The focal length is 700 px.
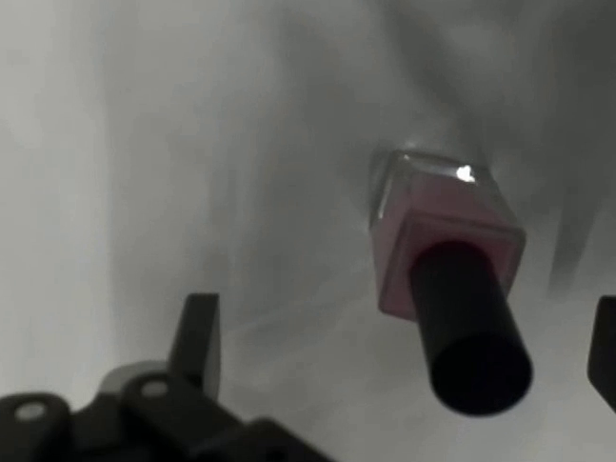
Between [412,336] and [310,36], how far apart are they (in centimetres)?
9.1

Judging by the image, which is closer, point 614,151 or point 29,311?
point 614,151

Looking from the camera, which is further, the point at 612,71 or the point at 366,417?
the point at 366,417

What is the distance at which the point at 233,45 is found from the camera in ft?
0.576

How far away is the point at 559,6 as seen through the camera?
0.551ft

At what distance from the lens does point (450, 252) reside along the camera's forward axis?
0.145 metres

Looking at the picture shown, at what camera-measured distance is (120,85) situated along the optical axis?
0.181 m

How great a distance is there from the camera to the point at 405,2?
0.556ft

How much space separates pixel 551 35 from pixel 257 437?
0.411 ft

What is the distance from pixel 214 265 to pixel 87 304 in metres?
0.042

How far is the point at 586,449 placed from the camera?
0.219 metres

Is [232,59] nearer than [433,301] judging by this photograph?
No

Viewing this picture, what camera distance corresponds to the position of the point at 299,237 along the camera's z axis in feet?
0.644

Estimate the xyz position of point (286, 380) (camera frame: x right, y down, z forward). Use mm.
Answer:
(-7, 46, 216)

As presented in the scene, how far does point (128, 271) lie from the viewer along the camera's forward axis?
0.204m

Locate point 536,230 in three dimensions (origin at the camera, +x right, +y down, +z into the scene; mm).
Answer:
(61, 0, 191)

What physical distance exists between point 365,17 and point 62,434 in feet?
0.389

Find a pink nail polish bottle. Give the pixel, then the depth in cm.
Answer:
(446, 208), 15.4 cm
